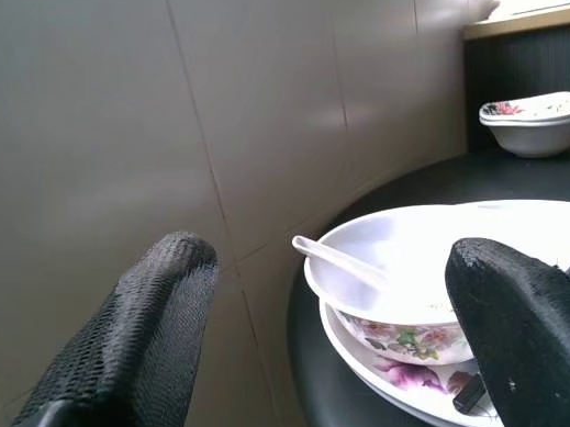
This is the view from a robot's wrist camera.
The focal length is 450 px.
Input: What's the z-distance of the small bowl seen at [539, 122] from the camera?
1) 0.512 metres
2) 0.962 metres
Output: 1
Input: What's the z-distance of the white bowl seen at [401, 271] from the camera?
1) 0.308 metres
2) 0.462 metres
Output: 1
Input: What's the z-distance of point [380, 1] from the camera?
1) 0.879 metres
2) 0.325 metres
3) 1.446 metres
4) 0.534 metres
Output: 4
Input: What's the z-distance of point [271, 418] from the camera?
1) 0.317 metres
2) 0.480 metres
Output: 2
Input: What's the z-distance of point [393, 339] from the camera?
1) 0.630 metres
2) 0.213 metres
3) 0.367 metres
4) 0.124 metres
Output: 2
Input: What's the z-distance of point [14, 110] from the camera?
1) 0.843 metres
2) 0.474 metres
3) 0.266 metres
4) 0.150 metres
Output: 3
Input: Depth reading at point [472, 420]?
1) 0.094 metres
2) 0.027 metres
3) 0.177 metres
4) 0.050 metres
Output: 3
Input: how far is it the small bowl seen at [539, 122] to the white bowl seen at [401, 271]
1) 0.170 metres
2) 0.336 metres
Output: 2
